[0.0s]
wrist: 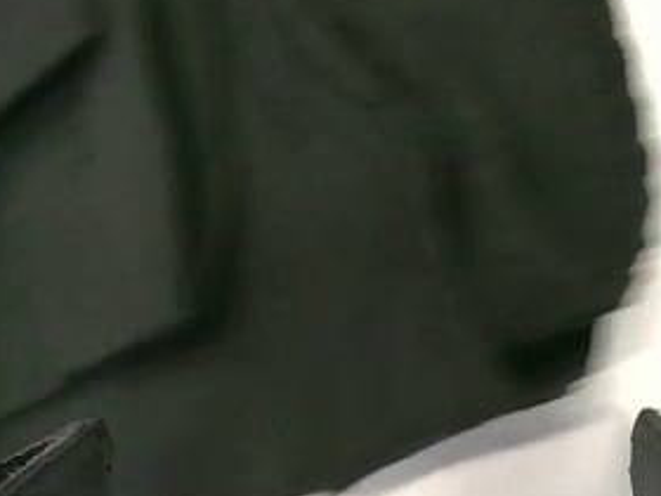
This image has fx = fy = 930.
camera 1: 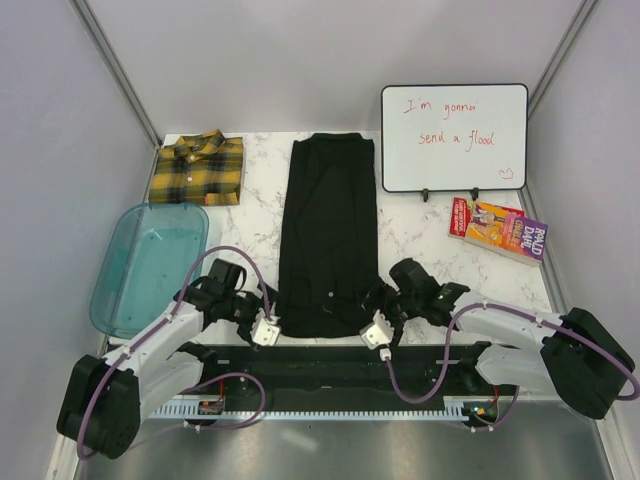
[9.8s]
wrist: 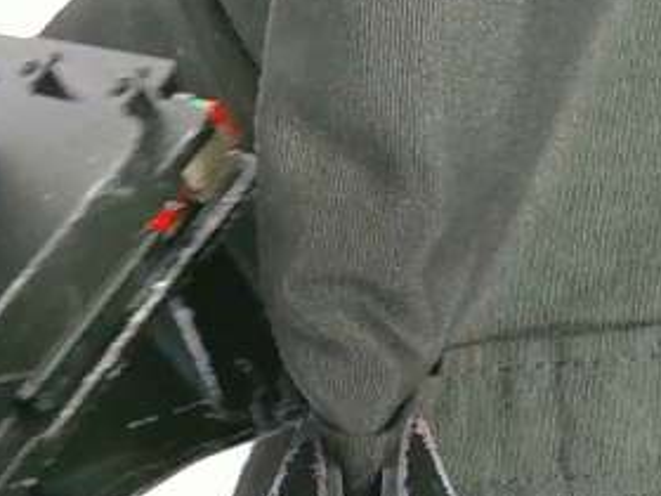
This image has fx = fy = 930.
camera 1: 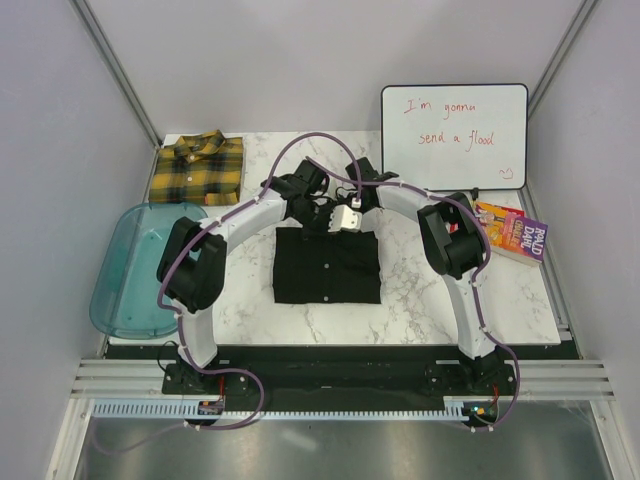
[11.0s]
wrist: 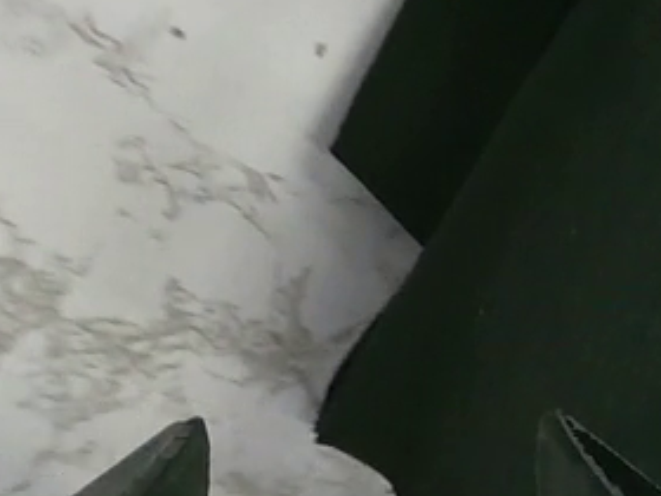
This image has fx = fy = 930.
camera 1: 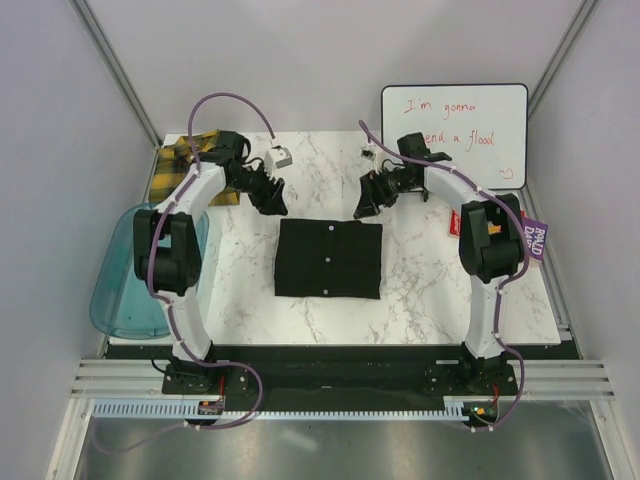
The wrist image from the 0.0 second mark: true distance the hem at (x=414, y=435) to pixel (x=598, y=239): 47 mm
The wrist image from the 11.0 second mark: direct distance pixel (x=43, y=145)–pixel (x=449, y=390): 121 mm
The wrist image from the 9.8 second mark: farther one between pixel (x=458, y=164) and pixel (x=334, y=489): pixel (x=458, y=164)
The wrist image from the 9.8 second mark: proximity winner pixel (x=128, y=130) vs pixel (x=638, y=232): pixel (x=128, y=130)
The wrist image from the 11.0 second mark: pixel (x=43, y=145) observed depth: 240 mm
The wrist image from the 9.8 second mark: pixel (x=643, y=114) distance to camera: 173 mm
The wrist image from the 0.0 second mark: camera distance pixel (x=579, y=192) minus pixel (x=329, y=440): -23 mm
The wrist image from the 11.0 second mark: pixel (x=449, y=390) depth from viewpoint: 195 mm
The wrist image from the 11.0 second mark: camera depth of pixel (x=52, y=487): 235 mm
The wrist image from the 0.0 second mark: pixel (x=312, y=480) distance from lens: 167 mm
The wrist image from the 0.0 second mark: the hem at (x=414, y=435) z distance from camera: 160 mm
